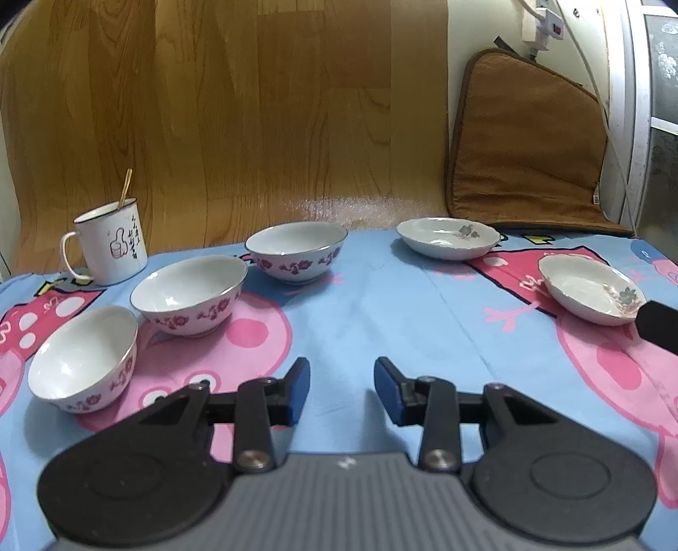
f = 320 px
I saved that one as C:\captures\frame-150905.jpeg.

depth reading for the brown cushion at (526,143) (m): 0.41
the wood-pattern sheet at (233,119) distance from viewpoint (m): 0.36
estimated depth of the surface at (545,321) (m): 0.21
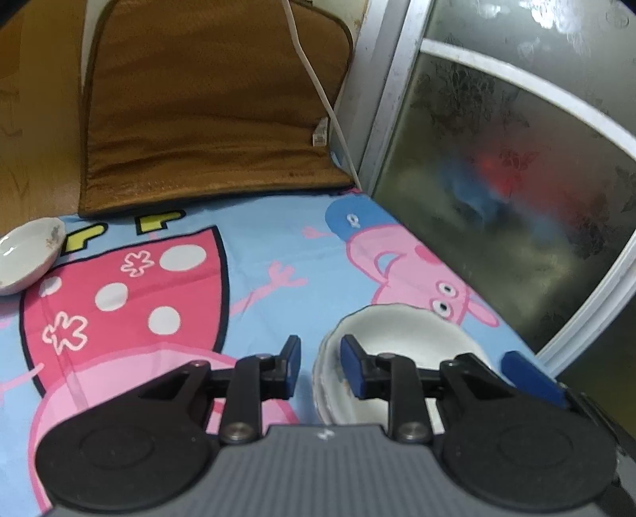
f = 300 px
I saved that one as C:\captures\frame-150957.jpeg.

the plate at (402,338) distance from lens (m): 0.18
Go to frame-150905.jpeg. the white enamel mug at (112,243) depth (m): 0.28
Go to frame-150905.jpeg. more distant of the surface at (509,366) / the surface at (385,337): surface at (385,337)
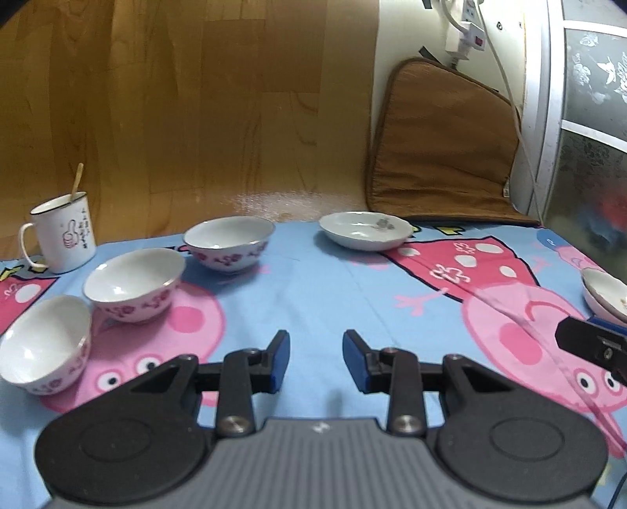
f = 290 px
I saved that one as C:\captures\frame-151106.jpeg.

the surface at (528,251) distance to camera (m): 0.35
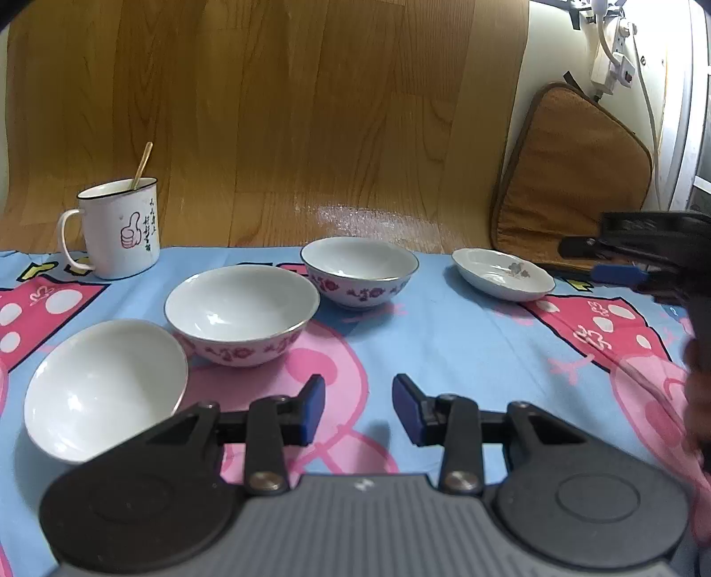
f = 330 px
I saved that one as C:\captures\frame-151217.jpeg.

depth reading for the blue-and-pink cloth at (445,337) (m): 0.24
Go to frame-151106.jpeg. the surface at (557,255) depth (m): 0.35
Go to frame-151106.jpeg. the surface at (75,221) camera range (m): 0.26
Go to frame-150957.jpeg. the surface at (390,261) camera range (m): 0.28
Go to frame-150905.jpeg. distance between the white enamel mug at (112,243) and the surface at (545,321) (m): 0.43
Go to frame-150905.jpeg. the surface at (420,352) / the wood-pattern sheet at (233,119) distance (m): 0.37
